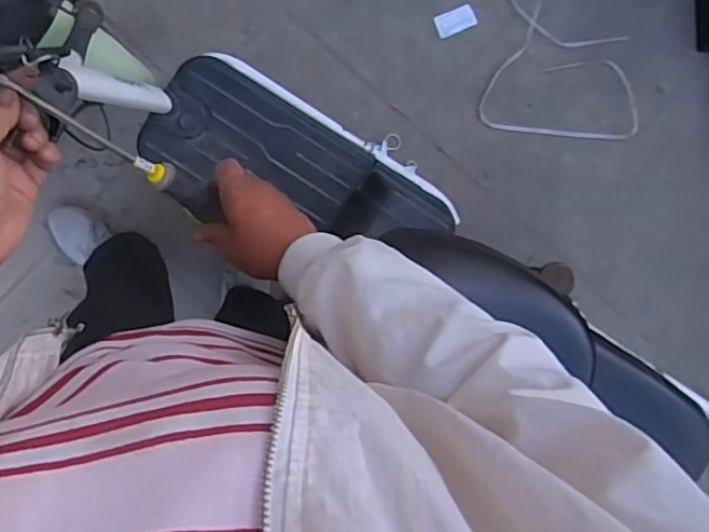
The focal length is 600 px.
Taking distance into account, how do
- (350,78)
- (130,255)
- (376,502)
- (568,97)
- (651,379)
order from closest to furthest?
1. (376,502)
2. (651,379)
3. (130,255)
4. (350,78)
5. (568,97)

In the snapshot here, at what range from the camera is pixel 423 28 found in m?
1.352

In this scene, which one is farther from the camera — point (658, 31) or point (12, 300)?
point (658, 31)

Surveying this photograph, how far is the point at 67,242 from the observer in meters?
1.227

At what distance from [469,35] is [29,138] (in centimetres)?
120.0

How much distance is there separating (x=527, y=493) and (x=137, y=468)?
0.457 ft

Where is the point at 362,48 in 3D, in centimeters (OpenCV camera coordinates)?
(1.7, -50.5, 134.0)

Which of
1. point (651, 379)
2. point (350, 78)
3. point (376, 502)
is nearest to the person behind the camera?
point (376, 502)

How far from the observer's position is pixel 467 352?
374 millimetres

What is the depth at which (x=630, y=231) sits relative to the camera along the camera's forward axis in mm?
1553

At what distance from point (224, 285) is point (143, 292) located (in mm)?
293

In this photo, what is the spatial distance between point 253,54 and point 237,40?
0.048 m

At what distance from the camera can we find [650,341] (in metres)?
1.568

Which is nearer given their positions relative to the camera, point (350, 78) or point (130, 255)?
point (130, 255)

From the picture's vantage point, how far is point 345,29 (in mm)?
1313

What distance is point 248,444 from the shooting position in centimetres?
23.3

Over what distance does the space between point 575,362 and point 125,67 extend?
839 millimetres

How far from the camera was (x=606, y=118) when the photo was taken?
4.759 feet

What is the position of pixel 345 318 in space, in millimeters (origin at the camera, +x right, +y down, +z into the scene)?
(-8, 32, 420)

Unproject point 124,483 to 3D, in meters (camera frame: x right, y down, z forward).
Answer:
(-0.081, 0.074, 0.217)

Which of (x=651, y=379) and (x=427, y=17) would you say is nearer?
(x=651, y=379)

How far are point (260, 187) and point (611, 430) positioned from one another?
0.326m

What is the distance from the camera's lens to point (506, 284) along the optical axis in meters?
0.720
